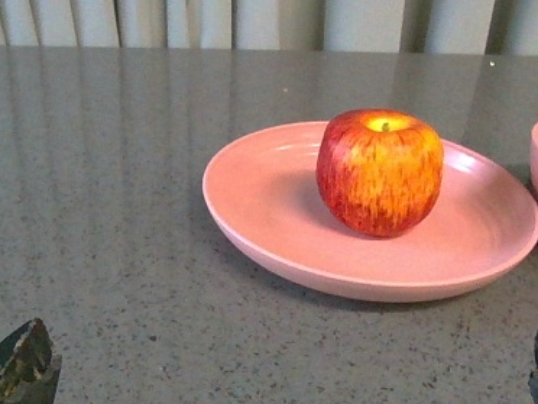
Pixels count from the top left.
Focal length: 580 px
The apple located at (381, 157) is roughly 7 centimeters across.
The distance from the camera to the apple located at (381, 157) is 30 centimeters.
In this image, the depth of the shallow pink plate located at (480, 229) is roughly 34 centimeters.
